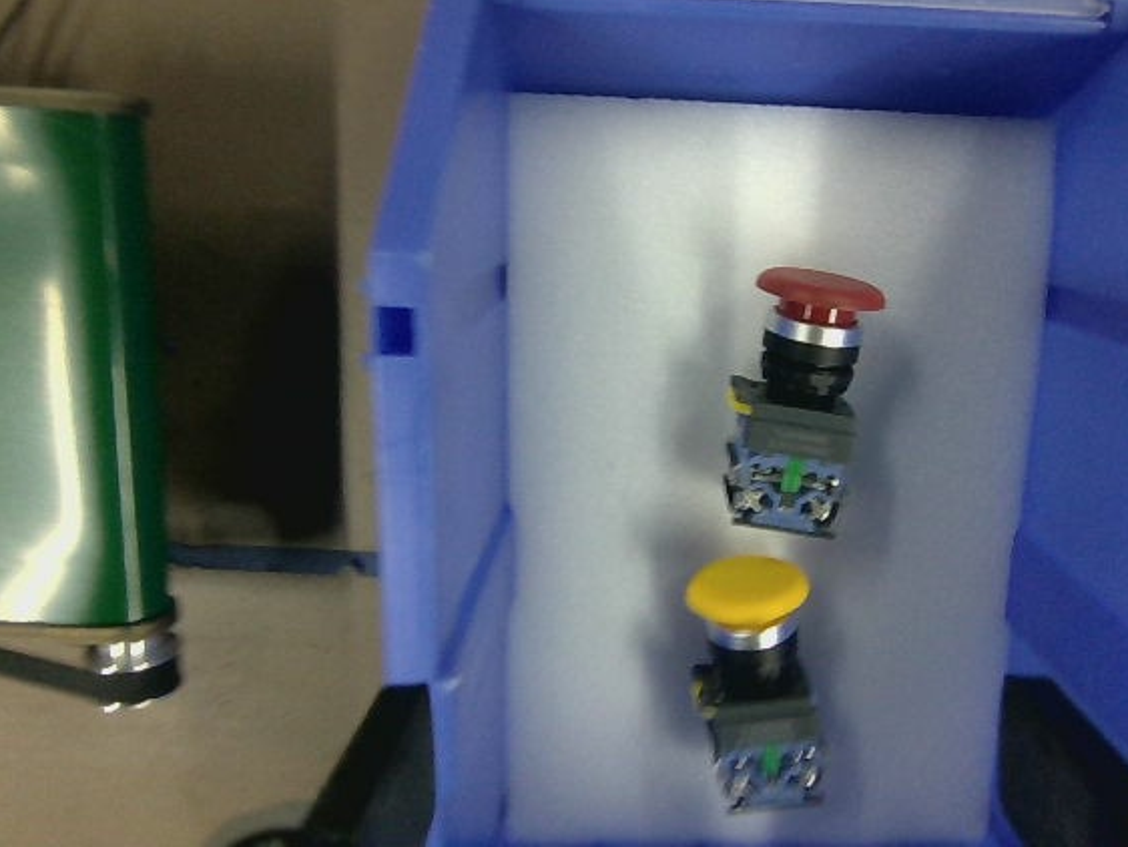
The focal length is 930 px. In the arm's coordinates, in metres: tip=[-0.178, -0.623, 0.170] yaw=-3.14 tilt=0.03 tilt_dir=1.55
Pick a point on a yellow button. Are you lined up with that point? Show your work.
Yellow button: pixel (747, 595)
Going straight down, the gripper lands at: (678, 473)
Gap right in the image ≈ 0.022 m
Gap up in the image ≈ -0.038 m
Image right, in the arm's axes = (cos(yaw), sin(yaw)) = (cos(-3.14), sin(-3.14)) = (-1.000, -0.002)
Image up, in the arm's axes = (-sin(yaw), cos(yaw)) = (0.002, -1.000)
Move = gap right × image right + gap up × image up = 0.022 × (-1.000, -0.002) + (-0.038) × (0.002, -1.000) = (-0.022, 0.038) m
New position = tip + move = (-0.178, -0.623) + (-0.022, 0.038) = (-0.200, -0.585) m
Length of the move = √((-0.022)² + 0.038²) = 0.044 m
Lined up (within 0.02 m)? 0.044 ≥ 0.02, so no
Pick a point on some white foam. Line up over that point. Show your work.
White foam: pixel (653, 205)
Going straight down, the gripper lands at: (678, 473)
Gap right in the image ≈ -0.008 m
Gap up in the image ≈ 0.093 m
Image right, in the arm's axes = (cos(yaw), sin(yaw)) = (cos(-3.14), sin(-3.14)) = (-1.000, -0.002)
Image up, in the arm's axes = (-sin(yaw), cos(yaw)) = (0.002, -1.000)
Move = gap right × image right + gap up × image up = -0.008 × (-1.000, -0.002) + 0.093 × (0.002, -1.000) = (0.008, -0.093) m
New position = tip + move = (-0.178, -0.623) + (0.008, -0.093) = (-0.170, -0.716) m
Length of the move = √(0.008² + (-0.093)²) = 0.093 m
Lined up already (within 0.02 m)? 0.093 ≥ 0.02, so no
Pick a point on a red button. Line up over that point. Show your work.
Red button: pixel (813, 296)
Going straight down, the gripper lands at: (678, 473)
Gap right in the image ≈ 0.040 m
Gap up in the image ≈ 0.063 m
Image right, in the arm's axes = (cos(yaw), sin(yaw)) = (cos(-3.14), sin(-3.14)) = (-1.000, -0.002)
Image up, in the arm's axes = (-sin(yaw), cos(yaw)) = (0.002, -1.000)
Move = gap right × image right + gap up × image up = 0.040 × (-1.000, -0.002) + 0.063 × (0.002, -1.000) = (-0.040, -0.063) m
New position = tip + move = (-0.178, -0.623) + (-0.040, -0.063) = (-0.218, -0.686) m
Length of the move = √((-0.040)² + (-0.063)²) = 0.075 m
Lined up already (within 0.02 m)? 0.075 ≥ 0.02, so no
